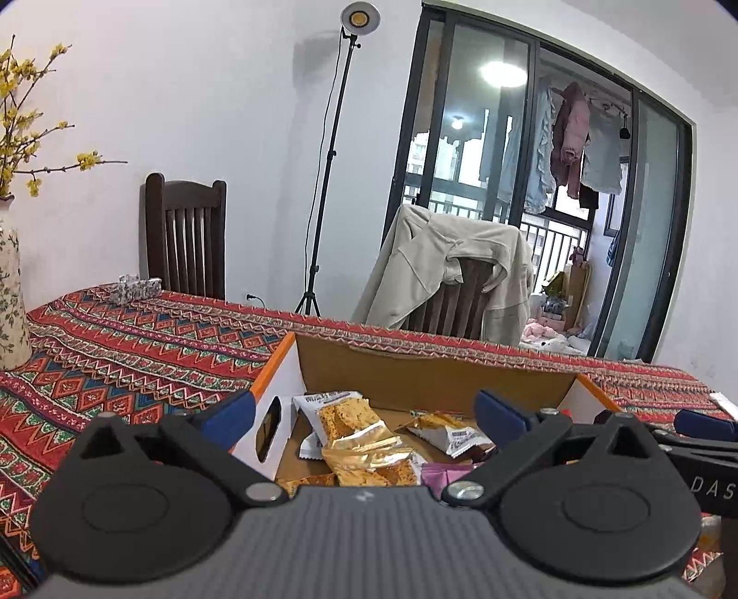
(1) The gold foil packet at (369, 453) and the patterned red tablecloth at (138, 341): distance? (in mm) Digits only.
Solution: 341
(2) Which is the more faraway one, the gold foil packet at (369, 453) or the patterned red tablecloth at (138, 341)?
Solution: patterned red tablecloth
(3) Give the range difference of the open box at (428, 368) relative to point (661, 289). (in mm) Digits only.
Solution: -1583
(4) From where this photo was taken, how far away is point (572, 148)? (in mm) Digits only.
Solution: 2090
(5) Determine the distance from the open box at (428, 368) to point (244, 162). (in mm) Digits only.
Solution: 1154
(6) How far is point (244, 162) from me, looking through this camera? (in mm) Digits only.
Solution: 1167
